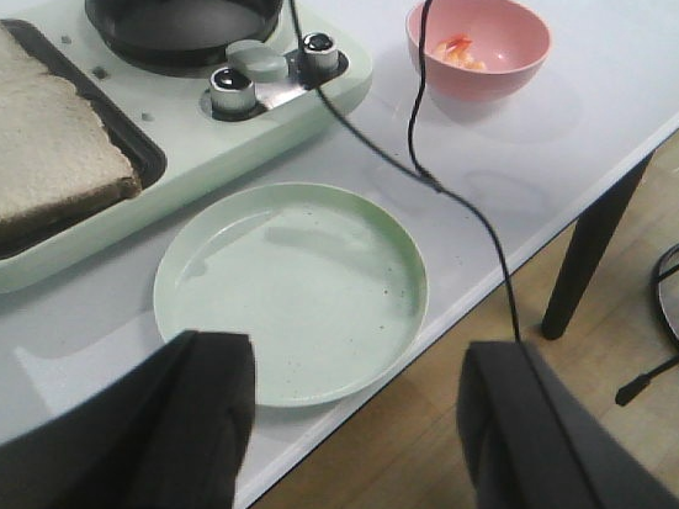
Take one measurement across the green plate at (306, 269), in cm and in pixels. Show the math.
Actual span: about 18.1 cm
Edges: (193, 219), (398, 359)
Span in the image = sqrt((398 - 193)^2 + (359 - 219)^2) = 248 px
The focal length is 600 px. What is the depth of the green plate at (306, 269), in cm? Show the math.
Depth = focal length * actual span / span in the image = 600 * 18.1 / 248 = 43.8 cm
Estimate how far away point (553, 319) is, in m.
1.28
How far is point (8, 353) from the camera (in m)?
0.39
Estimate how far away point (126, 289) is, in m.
0.43
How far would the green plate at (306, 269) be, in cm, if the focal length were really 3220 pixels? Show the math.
Depth = focal length * actual span / span in the image = 3220 * 18.1 / 248 = 235.0 cm
